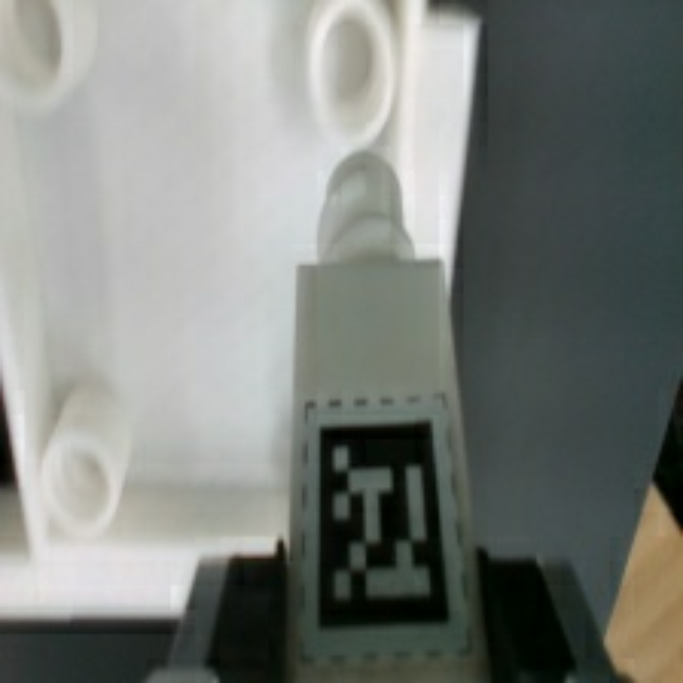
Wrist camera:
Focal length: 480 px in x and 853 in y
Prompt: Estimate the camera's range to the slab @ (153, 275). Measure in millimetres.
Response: Roughly 222 mm

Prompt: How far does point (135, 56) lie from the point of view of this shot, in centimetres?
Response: Roughly 19.8 cm

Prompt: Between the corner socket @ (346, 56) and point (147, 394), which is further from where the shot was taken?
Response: Point (147, 394)

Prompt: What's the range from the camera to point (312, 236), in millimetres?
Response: Roughly 223 mm

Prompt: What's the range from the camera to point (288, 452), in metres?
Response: Roughly 0.254 m

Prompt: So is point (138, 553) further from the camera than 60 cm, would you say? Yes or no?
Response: No

